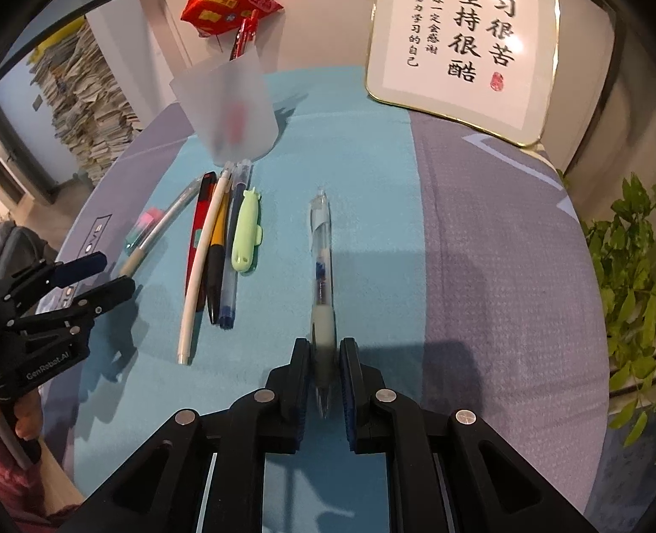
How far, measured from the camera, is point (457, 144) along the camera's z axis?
0.633 ft

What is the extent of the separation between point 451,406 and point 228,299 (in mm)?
134

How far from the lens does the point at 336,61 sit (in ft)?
1.522

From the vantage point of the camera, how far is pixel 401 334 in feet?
0.412

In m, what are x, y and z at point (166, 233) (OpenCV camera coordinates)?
(-0.134, -0.029, 0.186)

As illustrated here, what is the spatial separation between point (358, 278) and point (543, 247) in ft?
0.448

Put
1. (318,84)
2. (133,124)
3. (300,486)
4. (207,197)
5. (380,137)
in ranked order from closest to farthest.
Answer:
(300,486) < (207,197) < (380,137) < (318,84) < (133,124)

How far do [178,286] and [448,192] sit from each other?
200 mm

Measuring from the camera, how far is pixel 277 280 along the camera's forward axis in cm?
15.1

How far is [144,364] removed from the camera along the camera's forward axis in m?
0.131

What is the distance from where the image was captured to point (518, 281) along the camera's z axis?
0.129 meters

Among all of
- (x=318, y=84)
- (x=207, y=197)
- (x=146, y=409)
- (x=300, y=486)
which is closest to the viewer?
(x=300, y=486)

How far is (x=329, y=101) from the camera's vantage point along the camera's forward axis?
253mm

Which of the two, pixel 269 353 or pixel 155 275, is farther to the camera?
pixel 155 275

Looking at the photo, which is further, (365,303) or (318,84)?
(318,84)

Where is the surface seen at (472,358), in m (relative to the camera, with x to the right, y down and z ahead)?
(0.074, 0.046, 0.113)

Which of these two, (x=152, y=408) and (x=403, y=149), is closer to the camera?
(x=152, y=408)

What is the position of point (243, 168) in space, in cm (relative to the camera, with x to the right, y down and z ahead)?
(-7.0, -8.3, 19.9)

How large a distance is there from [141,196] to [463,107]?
0.343 metres

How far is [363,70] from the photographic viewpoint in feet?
0.985

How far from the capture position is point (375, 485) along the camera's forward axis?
89 mm

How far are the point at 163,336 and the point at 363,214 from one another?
15.3 cm

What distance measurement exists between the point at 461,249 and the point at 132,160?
40.6 cm
